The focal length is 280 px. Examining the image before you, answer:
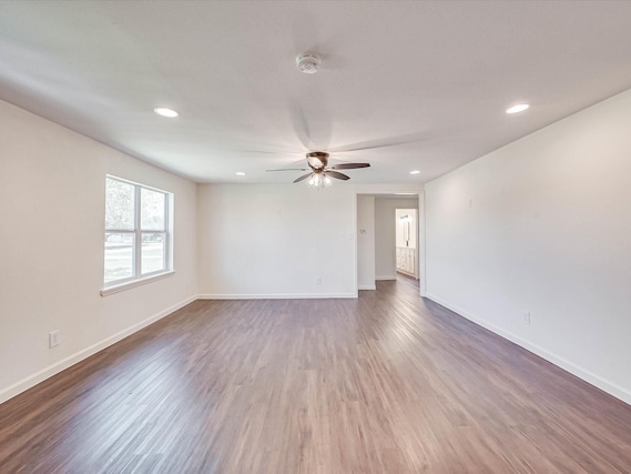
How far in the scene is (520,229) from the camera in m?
3.13

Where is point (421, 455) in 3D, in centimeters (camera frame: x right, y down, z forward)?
(62, 127, 162)

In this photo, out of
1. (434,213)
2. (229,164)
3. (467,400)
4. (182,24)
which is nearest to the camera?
(182,24)

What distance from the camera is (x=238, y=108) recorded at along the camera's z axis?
2.29 meters

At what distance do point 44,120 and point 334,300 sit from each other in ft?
15.5

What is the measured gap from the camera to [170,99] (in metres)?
2.15

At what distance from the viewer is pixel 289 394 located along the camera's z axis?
227 cm

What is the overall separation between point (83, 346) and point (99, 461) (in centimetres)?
180

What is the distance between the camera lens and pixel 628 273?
2086mm

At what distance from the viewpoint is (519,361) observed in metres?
2.81

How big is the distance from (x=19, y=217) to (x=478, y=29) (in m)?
3.50

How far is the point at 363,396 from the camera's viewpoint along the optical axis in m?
2.22

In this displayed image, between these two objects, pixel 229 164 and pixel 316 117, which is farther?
pixel 229 164

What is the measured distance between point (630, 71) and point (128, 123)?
389cm

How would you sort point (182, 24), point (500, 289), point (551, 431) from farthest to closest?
point (500, 289) → point (551, 431) → point (182, 24)

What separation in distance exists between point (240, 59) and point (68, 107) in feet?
5.54

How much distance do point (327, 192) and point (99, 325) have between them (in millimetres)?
4192

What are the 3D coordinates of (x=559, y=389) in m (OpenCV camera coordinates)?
(2.01, 1.25, 2.29)

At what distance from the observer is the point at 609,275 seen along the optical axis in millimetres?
2217

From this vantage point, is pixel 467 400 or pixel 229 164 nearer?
pixel 467 400

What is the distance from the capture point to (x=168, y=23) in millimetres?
1389

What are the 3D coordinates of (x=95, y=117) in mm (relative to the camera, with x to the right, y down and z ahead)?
(-1930, -1055, 2480)

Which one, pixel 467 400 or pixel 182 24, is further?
pixel 467 400
